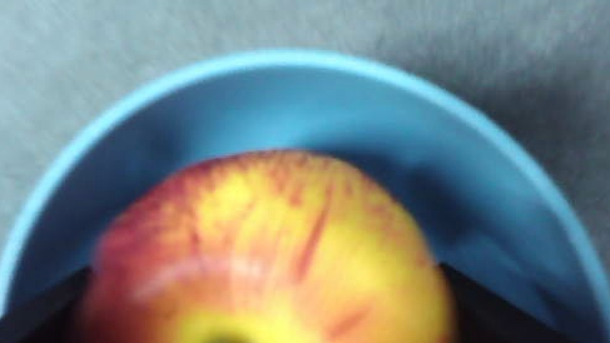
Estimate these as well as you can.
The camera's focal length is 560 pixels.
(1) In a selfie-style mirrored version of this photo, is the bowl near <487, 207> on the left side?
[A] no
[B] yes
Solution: [B]
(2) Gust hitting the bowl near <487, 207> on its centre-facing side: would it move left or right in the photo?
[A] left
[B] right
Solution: [B]
